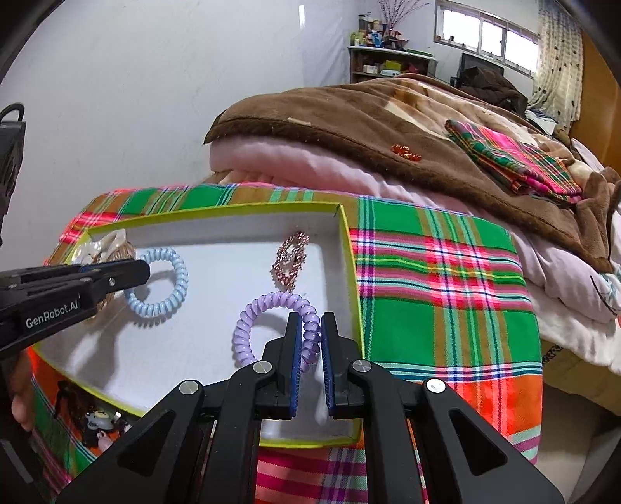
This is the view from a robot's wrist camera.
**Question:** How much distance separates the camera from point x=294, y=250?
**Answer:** 7.1 in

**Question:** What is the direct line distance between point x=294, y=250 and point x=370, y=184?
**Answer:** 7.7 in

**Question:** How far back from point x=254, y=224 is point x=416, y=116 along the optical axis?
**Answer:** 11.2 in

